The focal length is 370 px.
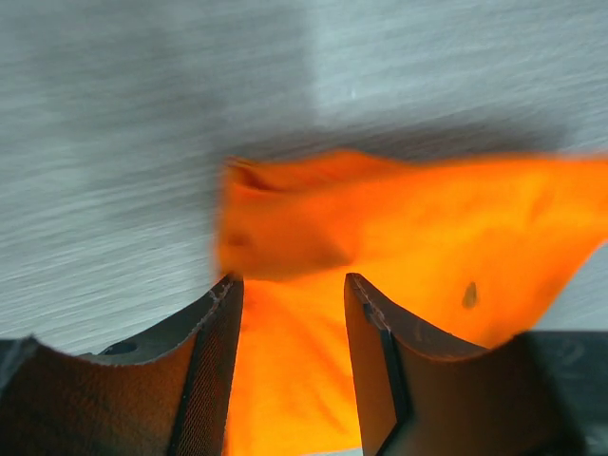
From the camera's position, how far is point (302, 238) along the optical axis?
160 millimetres

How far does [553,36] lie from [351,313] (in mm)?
158

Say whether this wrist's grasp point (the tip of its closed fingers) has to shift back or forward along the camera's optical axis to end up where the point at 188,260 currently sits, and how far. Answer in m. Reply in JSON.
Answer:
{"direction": "forward", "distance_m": 0.029}

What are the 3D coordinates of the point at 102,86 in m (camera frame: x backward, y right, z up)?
(-0.132, -0.072, 0.051)

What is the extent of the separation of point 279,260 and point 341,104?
0.236ft

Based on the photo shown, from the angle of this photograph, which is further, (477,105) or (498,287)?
(498,287)

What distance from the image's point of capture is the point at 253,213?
0.15m

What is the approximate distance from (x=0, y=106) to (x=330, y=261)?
135 millimetres

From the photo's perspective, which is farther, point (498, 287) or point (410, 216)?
point (498, 287)

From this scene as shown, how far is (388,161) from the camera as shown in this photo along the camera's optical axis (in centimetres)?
16.9

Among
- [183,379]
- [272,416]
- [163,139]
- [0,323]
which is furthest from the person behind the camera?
[272,416]

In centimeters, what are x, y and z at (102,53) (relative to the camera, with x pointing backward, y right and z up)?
(-12.7, -7.0, 6.1)

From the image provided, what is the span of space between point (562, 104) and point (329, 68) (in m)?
0.13

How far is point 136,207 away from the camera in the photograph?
15.8 centimetres

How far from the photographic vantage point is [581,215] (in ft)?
0.64

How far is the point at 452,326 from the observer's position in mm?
213

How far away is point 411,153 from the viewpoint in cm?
18.0

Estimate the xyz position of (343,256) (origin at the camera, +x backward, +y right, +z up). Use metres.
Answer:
(-0.167, 0.017, -0.012)

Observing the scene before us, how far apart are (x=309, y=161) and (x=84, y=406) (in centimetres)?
13.5

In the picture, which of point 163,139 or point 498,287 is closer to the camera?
point 163,139

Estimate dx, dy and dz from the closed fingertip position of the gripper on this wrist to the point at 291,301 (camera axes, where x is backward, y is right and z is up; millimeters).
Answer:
(-30, -3, -16)

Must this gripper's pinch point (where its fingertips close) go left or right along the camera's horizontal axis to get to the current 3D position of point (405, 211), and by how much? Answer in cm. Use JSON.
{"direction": "right", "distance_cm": 4.7}

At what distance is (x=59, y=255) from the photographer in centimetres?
15.9

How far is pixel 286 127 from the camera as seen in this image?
0.517ft

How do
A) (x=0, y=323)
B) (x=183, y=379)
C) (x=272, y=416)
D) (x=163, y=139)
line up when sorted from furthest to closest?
(x=272, y=416)
(x=0, y=323)
(x=163, y=139)
(x=183, y=379)

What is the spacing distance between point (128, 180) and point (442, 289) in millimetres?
161

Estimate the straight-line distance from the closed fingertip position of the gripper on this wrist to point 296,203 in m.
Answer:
0.03
